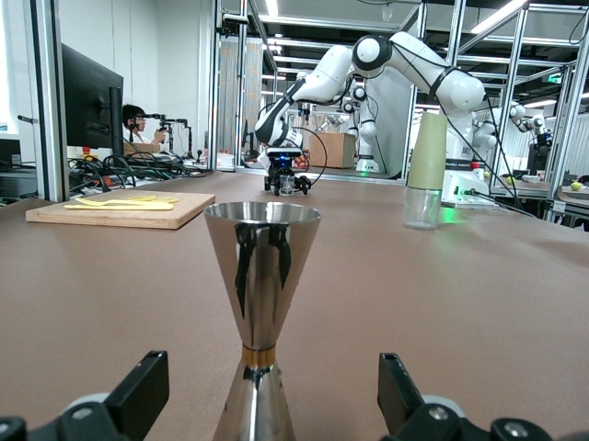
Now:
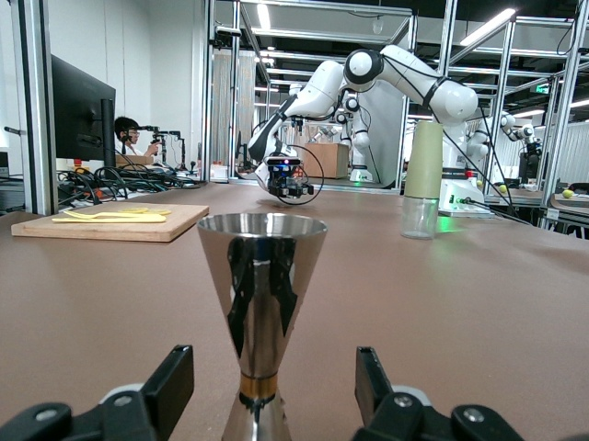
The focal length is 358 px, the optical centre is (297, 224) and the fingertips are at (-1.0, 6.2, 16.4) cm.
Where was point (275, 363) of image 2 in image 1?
[273, 336]
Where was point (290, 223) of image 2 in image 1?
[288, 211]
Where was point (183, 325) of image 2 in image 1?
[190, 307]
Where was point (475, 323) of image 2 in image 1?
[470, 311]
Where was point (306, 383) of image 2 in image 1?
[304, 361]
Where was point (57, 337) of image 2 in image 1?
[72, 317]
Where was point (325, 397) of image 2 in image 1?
[321, 373]
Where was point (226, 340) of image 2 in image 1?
[231, 321]
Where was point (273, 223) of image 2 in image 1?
[273, 211]
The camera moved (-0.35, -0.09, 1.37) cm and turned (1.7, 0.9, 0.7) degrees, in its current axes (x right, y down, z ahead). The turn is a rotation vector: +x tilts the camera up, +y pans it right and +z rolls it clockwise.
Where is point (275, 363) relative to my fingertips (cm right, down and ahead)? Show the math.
Match in image 1: (273, 336)
Lens distortion: small
Corrected for the turn = (273, 336) rotated by (-1.7, -0.9, -0.7) degrees = (269, 348)
Parallax in y = 348 - 363 = -15 px
Pixels from centre = 348 - 224 = 124 px
Depth = (focal length * move down - pixels from centre * move ahead) / parallax = (358 * (-0.09) - 124 * 1.37) / (-15) = (-32.22 - 169.88) / (-15) = -202.1 / (-15) = 13.5 cm
Right of the camera = (x - centre x) * depth / focal length = (275 - 297) * 13.5 / 358 = -0.8 cm
Down from the camera = (y - centre y) * depth / focal length = (363 - 224) * 13.5 / 358 = 5.2 cm
Offset = (right, down, depth) - fingertips = (-0.8, 5.2, 13.5) - (-1.0, 6.2, 16.4) = (0.2, -1.0, -2.9) cm
Is that point where the fingertips would close? maybe
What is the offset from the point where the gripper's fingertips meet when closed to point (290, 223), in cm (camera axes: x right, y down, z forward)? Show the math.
Match in image 1: (288, 211)
Lens distortion: small
Corrected for the turn = (288, 211) rotated by (-1.7, -0.9, -0.7) degrees = (282, 222)
Parallax in x = 282 - 290 = -8 px, too small to triangulate
Depth by eye ≈ 14.6 cm
Right of the camera = (x - centre x) * depth / focal length = (290 - 297) * 14.6 / 358 = -0.3 cm
Down from the camera = (y - centre y) * depth / focal length = (223 - 224) * 14.6 / 358 = 0.0 cm
Offset = (right, down, depth) - fingertips = (-0.3, 0.0, 14.6) - (-1.0, 6.2, 16.4) = (0.7, -6.2, -1.8) cm
Is that point where the fingertips would close? no
